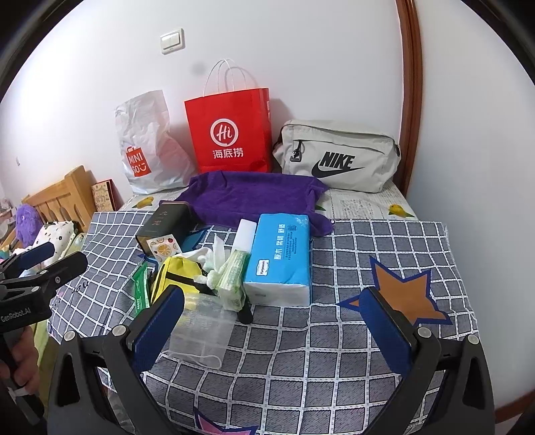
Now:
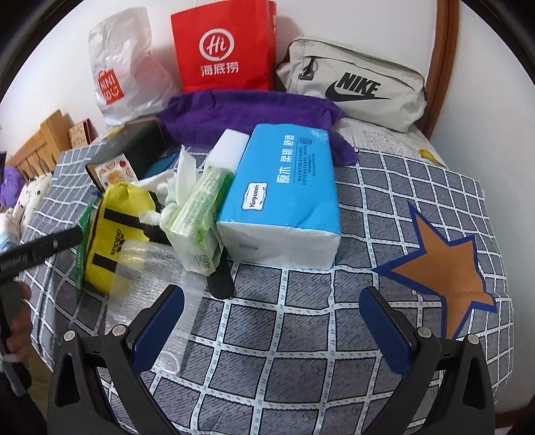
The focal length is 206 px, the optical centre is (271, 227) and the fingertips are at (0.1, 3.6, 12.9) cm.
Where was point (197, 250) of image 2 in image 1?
[234, 297]
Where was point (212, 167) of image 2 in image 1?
[237, 250]
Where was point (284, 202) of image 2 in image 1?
[278, 270]
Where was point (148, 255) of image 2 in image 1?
[199, 301]
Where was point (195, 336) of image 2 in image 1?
[231, 346]
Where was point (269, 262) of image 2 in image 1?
[272, 303]
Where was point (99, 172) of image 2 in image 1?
[150, 243]
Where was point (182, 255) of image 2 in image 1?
[224, 300]
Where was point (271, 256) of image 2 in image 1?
[273, 300]
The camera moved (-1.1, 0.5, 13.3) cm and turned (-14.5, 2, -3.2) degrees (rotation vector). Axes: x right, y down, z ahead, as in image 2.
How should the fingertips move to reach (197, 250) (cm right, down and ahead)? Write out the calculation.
In image 1: (234, 297)
Lens distortion: small
Without the rotation = (234, 297) rotated by (14.5, -2, 3.2) degrees = (226, 240)
Shift in x = 226 − 197 = 29 px
Pixels from centre = 226 − 271 = -45 px
Depth = (focal length × move right − pixels from centre × move ahead) / shift = (206 × (-1.1) − (-45) × 13.3) / 29 = (-226.6 − (-598.5)) / 29 = 371.9 / 29 = 12.8 cm
Right of the camera ≈ -4.8 cm
Down from the camera ≈ 1.5 cm
Offset = (right, down, depth) − fingertips = (-4.8, 1.5, 12.8) − (0.1, 3.6, 12.9) = (-4.9, -2.1, -0.1) cm
Would closing now pinch that exact spot? no
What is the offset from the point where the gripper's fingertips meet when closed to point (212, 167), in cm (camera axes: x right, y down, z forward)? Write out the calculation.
In image 1: (237, 250)
Lens distortion: too large to triangulate
Depth ≈ 16.3 cm
Right of the camera ≈ -5.0 cm
Down from the camera ≈ -5.0 cm
Offset = (right, down, depth) − fingertips = (-5.0, -5.0, 16.3) − (0.1, 3.6, 12.9) = (-5.1, -8.6, 3.4) cm
Would closing now pinch that exact spot? no
